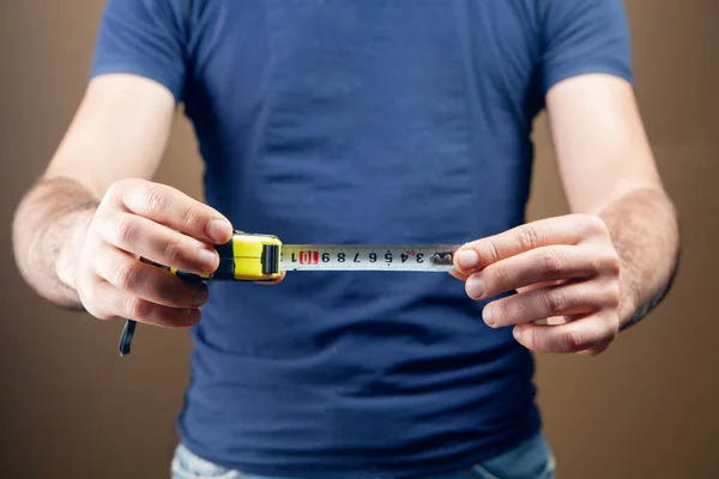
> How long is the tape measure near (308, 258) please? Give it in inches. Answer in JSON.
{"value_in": 8.5}
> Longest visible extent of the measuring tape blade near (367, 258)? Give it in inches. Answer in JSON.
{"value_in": 4.4}
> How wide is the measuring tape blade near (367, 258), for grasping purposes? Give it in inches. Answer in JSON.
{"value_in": 0.6}
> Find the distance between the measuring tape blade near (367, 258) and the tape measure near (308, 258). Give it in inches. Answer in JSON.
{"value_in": 1.5}
